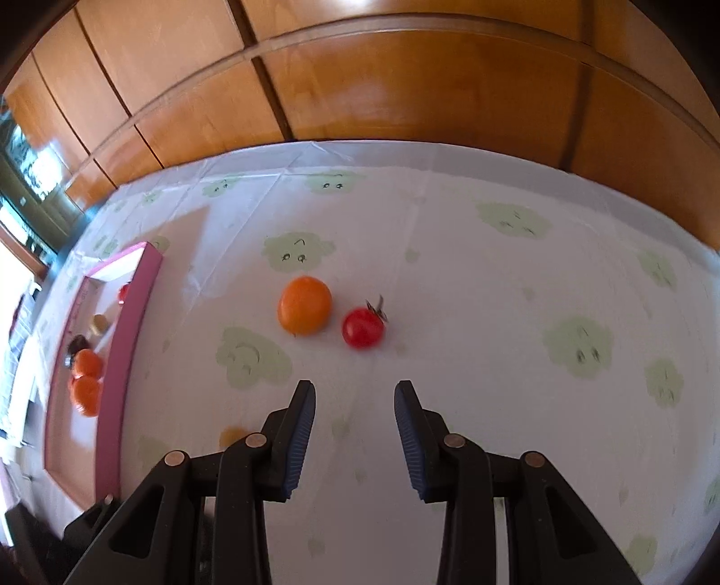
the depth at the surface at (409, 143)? Around 10.9 in.
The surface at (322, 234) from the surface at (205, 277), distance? Somewhere around 4.7 in.
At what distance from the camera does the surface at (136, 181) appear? Maybe 19.2 in.
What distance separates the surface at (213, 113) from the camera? That's 12.7 in.
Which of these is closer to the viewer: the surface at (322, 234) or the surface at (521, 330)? The surface at (521, 330) sits closer.
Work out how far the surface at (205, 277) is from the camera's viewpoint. Maybe 9.3 in.
